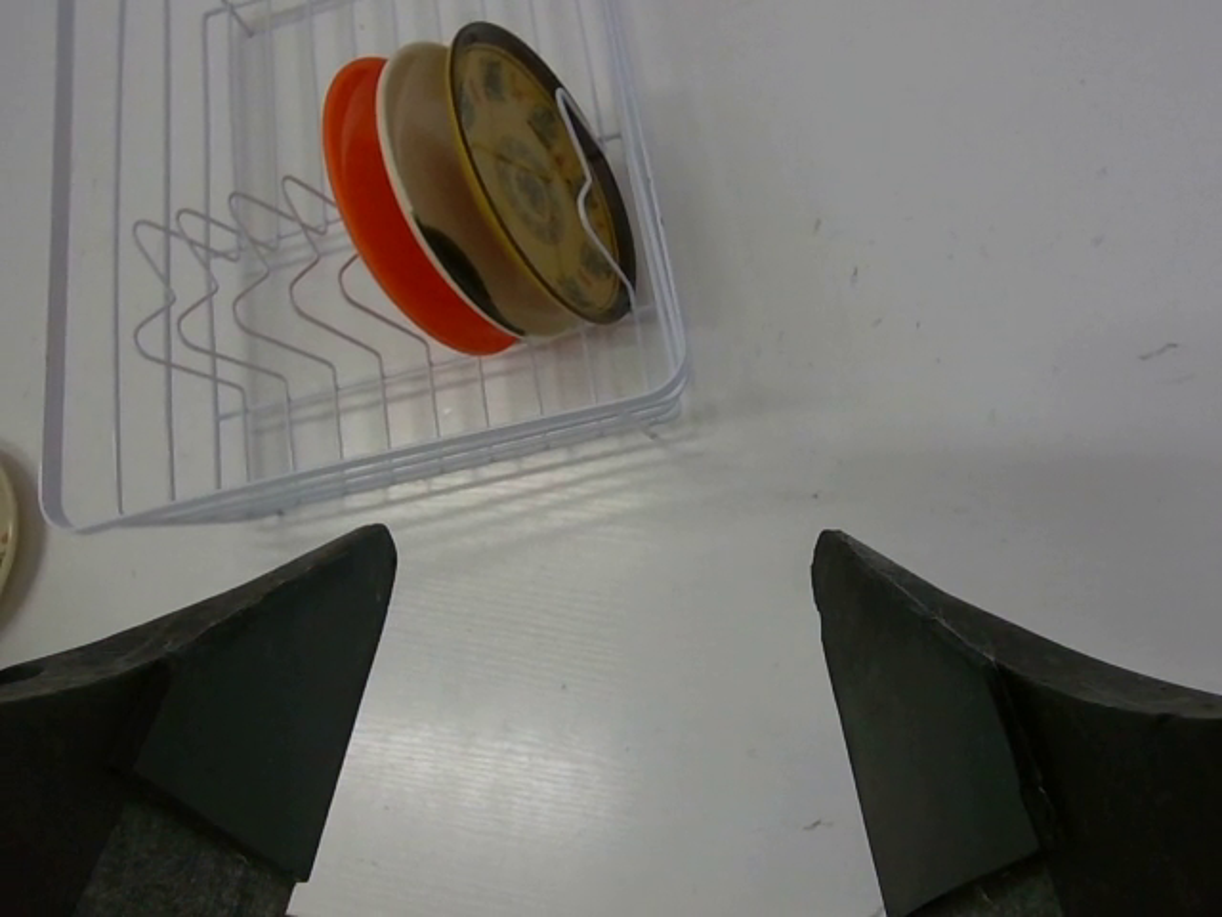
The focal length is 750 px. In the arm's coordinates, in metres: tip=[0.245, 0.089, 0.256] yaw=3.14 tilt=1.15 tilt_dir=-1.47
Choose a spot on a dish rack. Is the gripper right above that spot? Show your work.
Dish rack: pixel (239, 377)
Where the gripper would land: (731, 611)
Gap right in the image ≈ -0.300 m
Gap up in the image ≈ 0.146 m
Image right, in the arm's axes = (cos(yaw), sin(yaw)) = (cos(3.14), sin(3.14)) = (-1.000, 0.002)
Image up, in the arm's axes = (-sin(yaw), cos(yaw)) = (-0.002, -1.000)
Move = gap right × image right + gap up × image up = -0.300 × (-1.000, 0.002) + 0.146 × (-0.002, -1.000) = (0.300, -0.147) m
New position = tip + move = (0.245, 0.089) + (0.300, -0.147) = (0.545, -0.058) m
Length of the move = √(0.300² + (-0.147)²) = 0.334 m
Lined up (within 0.02 m)? 0.334 ≥ 0.02, so no
